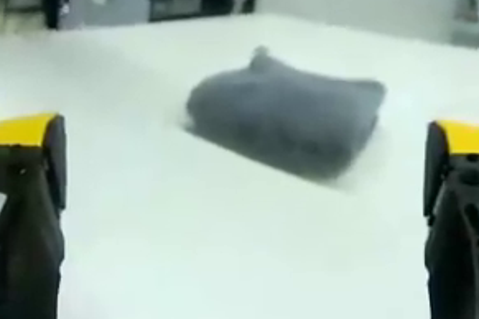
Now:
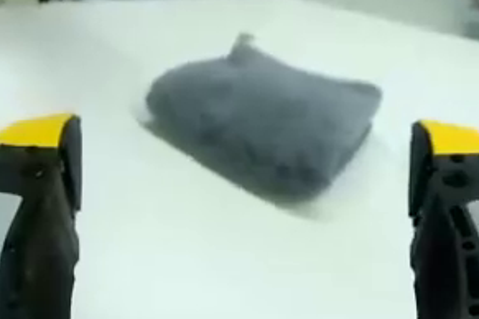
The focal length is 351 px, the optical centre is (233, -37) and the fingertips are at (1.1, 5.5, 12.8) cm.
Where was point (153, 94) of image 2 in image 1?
[192, 101]
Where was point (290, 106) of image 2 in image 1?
[310, 101]
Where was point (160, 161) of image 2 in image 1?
[203, 158]
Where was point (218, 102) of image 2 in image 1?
[249, 103]
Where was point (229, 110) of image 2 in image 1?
[260, 109]
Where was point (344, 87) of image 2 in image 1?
[353, 85]
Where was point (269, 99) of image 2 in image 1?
[291, 97]
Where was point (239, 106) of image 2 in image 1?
[267, 104]
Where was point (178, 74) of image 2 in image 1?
[211, 83]
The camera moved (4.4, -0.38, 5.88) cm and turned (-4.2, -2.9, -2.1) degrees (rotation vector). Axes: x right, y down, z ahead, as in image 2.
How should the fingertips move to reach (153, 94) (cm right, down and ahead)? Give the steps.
Match in image 1: (192, 101)
Lens distortion: noticeable, but triangulation still works here
Corrected for the turn = (192, 101) rotated by (4.2, 2.9, 2.1) degrees = (206, 70)
Shift in x = 206 - 153 = 53 px
Pixels from centre = 206 - 233 = -27 px
Depth = (focal length · move right - pixels from centre · move ahead) / shift = (351 · 4.4 - (-27) · 5.88) / 53 = (1544.4 - (-158.76)) / 53 = 1703.16 / 53 = 32.1 cm
Right of the camera ≈ -7.8 cm
Down from the camera ≈ 12.9 cm
From the fingertips = (right, down, depth) - fingertips = (-7.8, 12.9, 32.1) - (1.1, 5.5, 12.8) = (-8.9, 7.4, 19.3) cm
Between the fingers? no
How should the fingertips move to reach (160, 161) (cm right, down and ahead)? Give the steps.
Match in image 1: (203, 158)
Lens distortion: too large to triangulate
Estimated depth ≈ 27.0 cm
Right of the camera ≈ -6.5 cm
Down from the camera ≈ 17.6 cm
From the fingertips = (right, down, depth) - fingertips = (-6.5, 17.6, 27.0) - (1.1, 5.5, 12.8) = (-7.6, 12.1, 14.2) cm
Between the fingers? no
